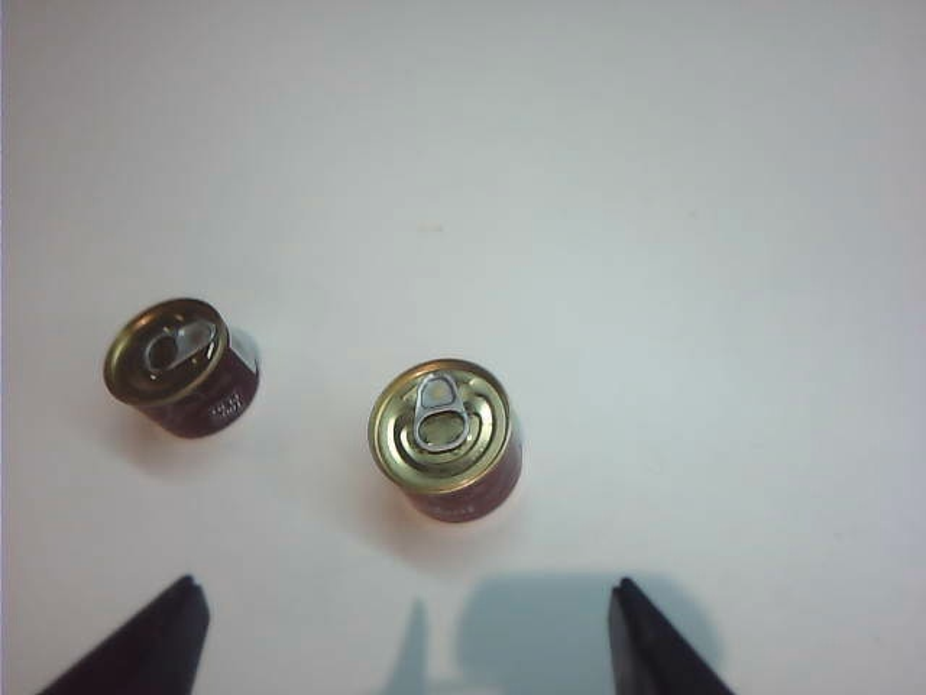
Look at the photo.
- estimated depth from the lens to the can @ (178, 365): 28 centimeters.
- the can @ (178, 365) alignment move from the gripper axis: Left 12 centimeters / down 7 centimeters.
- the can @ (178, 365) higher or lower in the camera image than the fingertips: Higher.
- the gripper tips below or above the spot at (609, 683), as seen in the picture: Above.
